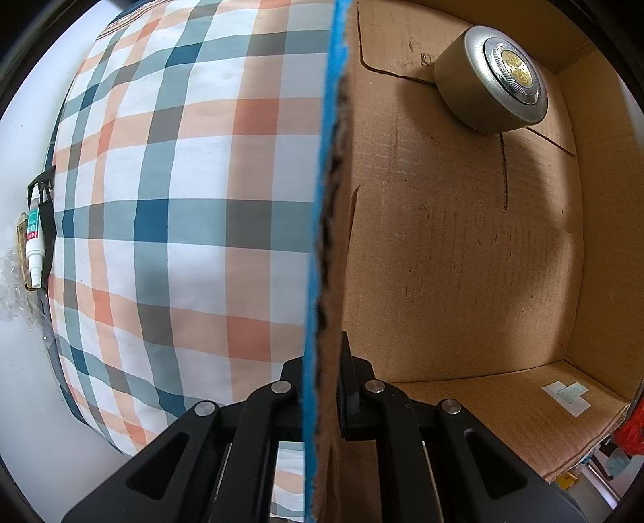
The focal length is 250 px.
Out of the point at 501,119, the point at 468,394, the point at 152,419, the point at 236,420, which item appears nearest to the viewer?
the point at 236,420

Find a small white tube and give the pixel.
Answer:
(34, 241)

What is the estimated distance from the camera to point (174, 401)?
0.16 metres

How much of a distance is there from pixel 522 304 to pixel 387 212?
13.2 cm

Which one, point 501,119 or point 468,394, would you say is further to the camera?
point 468,394

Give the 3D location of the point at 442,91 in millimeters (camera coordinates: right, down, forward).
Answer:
(79, -120, 118)

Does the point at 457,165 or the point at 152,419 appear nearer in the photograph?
the point at 457,165

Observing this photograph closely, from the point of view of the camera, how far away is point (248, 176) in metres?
0.14

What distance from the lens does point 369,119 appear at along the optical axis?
0.13 metres

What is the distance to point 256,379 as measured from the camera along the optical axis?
155 millimetres

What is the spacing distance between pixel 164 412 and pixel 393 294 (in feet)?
0.74

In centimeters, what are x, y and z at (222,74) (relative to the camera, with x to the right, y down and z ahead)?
(-7.7, -14.8, 13.0)

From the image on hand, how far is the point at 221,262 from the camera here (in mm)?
146

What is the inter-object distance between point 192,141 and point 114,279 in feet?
0.42

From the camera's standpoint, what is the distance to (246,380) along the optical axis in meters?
0.15

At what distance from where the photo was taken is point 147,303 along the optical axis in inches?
5.87

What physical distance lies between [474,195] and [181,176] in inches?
7.85

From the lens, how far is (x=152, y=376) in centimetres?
15.9
